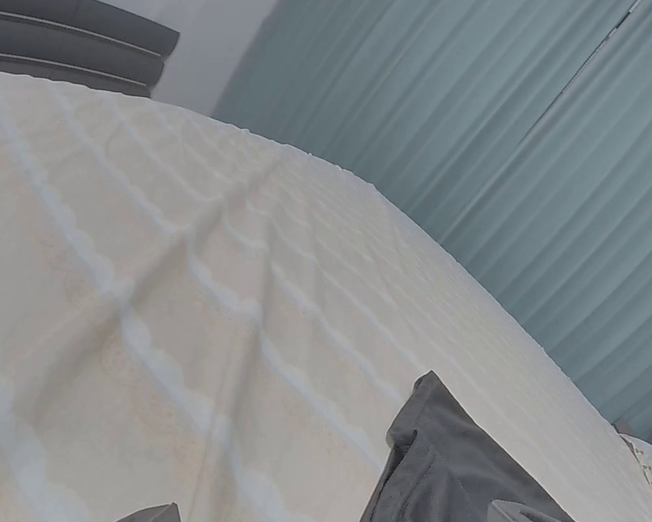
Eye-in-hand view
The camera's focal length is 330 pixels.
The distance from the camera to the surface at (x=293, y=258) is 0.345 meters.
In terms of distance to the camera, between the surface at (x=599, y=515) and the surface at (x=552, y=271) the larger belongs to the surface at (x=552, y=271).
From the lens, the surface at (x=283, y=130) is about 1.992 meters away.
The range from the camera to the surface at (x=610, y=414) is 1.239 meters.
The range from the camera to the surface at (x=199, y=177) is 0.383 meters.
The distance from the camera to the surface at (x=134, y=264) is 0.198 meters.
